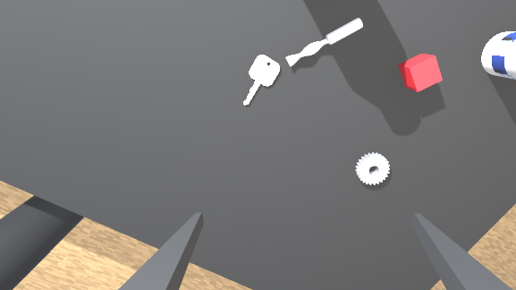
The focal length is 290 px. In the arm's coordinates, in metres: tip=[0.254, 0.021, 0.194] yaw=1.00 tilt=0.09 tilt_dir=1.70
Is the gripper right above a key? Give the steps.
Key: pixel (262, 74)
Going straight down, the gripper lands at: (285, 114)
Gap right in the picture ~ -0.025 m
Gap up in the picture ~ 0.045 m
Picture right, in the arm's axes = (cos(yaw), sin(yaw)) = (cos(1.00), sin(1.00)) = (0.540, 0.841)
Picture up, in the arm's axes = (-sin(yaw), cos(yaw)) = (-0.841, 0.540)
Move = gap right * picture right + gap up * picture up = -0.025 * (0.540, 0.841) + 0.045 * (-0.841, 0.540) = (-0.051, 0.003) m
Goal = tip + move = (0.254, 0.021) + (-0.051, 0.003) = (0.203, 0.024) m
Length of the move = sqrt((-0.051)**2 + 0.003**2) = 0.051 m
Lined up (within 0.02 m)? 0.051 >= 0.02, so no
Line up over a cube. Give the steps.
Cube: pixel (420, 72)
Going straight down, the gripper lands at: (285, 114)
Gap right in the picture ~ 0.137 m
Gap up in the picture ~ 0.050 m
Picture right, in the arm's axes = (cos(yaw), sin(yaw)) = (cos(1.00), sin(1.00)) = (0.540, 0.841)
Picture up, in the arm's axes = (-sin(yaw), cos(yaw)) = (-0.841, 0.540)
Move = gap right * picture right + gap up * picture up = 0.137 * (0.540, 0.841) + 0.050 * (-0.841, 0.540) = (0.032, 0.142) m
Goal = tip + move = (0.254, 0.021) + (0.032, 0.142) = (0.286, 0.163) m
Length of the move = sqrt(0.032**2 + 0.142**2) = 0.146 m
Lined up before the move (within 0.02 m)? 0.146 >= 0.02, so no
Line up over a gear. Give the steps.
Gear: pixel (375, 174)
Going straight down, the gripper lands at: (285, 114)
Gap right in the picture ~ 0.109 m
Gap up in the picture ~ -0.076 m
Picture right, in the arm's axes = (cos(yaw), sin(yaw)) = (cos(1.00), sin(1.00)) = (0.540, 0.841)
Picture up, in the arm's axes = (-sin(yaw), cos(yaw)) = (-0.841, 0.540)
Move = gap right * picture right + gap up * picture up = 0.109 * (0.540, 0.841) + (-0.076) * (-0.841, 0.540) = (0.123, 0.051) m
Goal = tip + move = (0.254, 0.021) + (0.123, 0.051) = (0.377, 0.072) m
Length of the move = sqrt(0.123**2 + 0.051**2) = 0.133 m
Lined up before the move (within 0.02 m)? 0.133 >= 0.02, so no
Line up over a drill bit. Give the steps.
Drill bit: pixel (328, 39)
Going straight down, the gripper lands at: (285, 114)
Gap right in the picture ~ 0.044 m
Gap up in the picture ~ 0.080 m
Picture right, in the arm's axes = (cos(yaw), sin(yaw)) = (cos(1.00), sin(1.00)) = (0.540, 0.841)
Picture up, in the arm's axes = (-sin(yaw), cos(yaw)) = (-0.841, 0.540)
Move = gap right * picture right + gap up * picture up = 0.044 * (0.540, 0.841) + 0.080 * (-0.841, 0.540) = (-0.044, 0.080) m
Goal = tip + move = (0.254, 0.021) + (-0.044, 0.080) = (0.210, 0.101) m
Length of the move = sqrt((-0.044)**2 + 0.080**2) = 0.091 m
Lined up before the move (within 0.02 m)? 0.091 >= 0.02, so no
